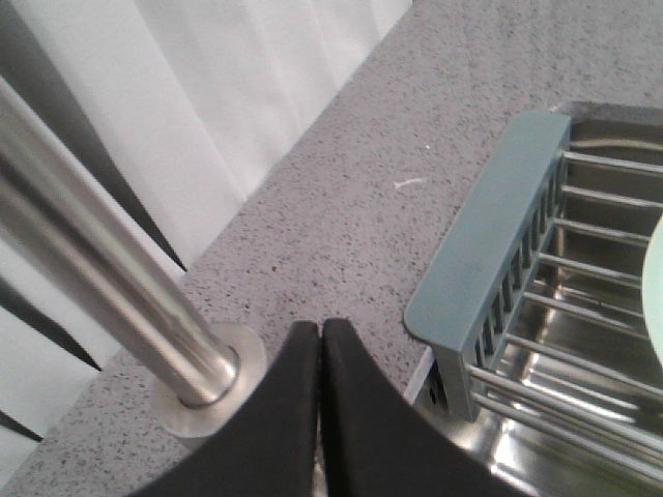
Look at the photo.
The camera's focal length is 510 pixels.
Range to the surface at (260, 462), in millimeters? 65 mm
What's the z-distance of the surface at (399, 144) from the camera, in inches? 14.6 in
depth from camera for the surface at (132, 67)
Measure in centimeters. 28.3 cm
